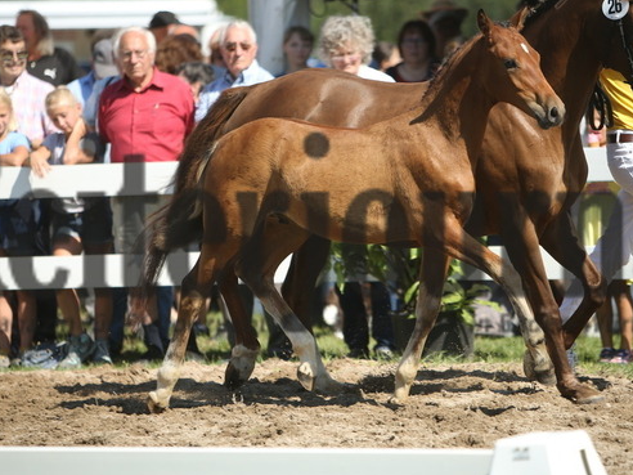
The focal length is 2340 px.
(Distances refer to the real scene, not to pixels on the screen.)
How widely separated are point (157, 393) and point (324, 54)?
5.61m

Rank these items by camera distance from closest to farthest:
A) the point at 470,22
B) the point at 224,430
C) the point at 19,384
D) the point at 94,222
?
the point at 224,430
the point at 19,384
the point at 94,222
the point at 470,22

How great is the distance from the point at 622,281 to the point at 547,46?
13.5ft

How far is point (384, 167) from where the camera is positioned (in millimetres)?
11412

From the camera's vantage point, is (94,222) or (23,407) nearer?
(23,407)

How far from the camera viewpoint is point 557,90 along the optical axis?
12.3m

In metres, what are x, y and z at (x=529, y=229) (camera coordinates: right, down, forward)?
(1.11, -0.04, 12.24)

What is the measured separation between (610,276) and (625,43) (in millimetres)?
2009

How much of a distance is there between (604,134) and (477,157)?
16.1 ft

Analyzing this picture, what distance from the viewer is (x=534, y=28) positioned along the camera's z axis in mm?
12483

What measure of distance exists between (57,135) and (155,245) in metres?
5.00

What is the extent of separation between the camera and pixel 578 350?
56.3 feet

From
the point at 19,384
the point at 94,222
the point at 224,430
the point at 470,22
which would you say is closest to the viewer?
the point at 224,430

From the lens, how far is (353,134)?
11677 mm

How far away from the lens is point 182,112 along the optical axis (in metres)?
16.8

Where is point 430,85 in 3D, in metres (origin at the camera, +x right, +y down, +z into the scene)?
(0.58, -0.77, 11.83)

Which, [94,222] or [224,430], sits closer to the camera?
[224,430]

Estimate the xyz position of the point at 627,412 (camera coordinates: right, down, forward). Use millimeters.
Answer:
(1515, 853, 11408)

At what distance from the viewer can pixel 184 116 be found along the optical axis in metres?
16.8

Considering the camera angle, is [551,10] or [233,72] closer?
[551,10]

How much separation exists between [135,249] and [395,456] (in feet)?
18.2

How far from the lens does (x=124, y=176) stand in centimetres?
1629

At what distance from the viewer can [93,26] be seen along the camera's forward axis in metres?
31.9
